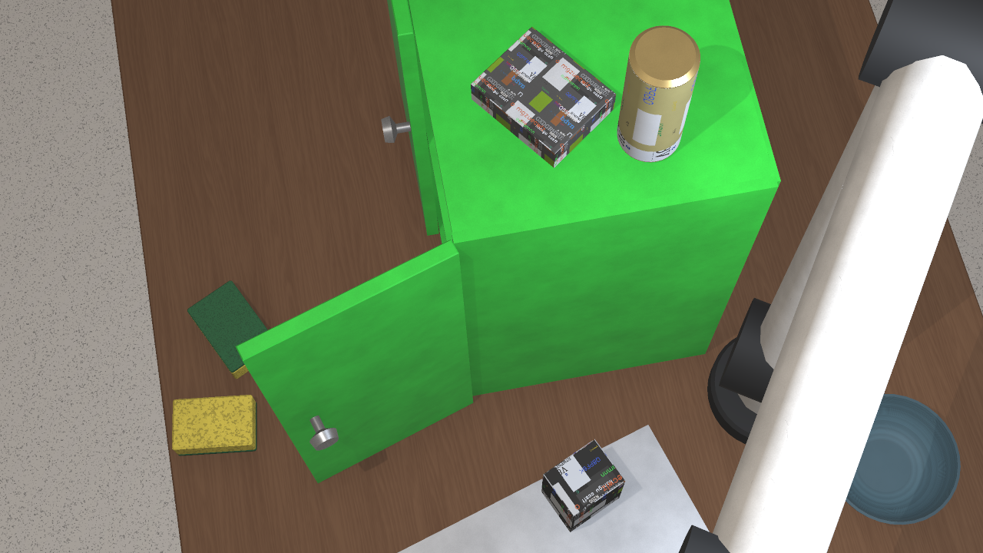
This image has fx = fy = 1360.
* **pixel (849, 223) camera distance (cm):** 95.1
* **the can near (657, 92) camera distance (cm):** 101.2
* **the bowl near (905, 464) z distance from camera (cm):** 148.5
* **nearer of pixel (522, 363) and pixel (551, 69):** pixel (551, 69)
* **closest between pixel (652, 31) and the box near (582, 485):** pixel (652, 31)
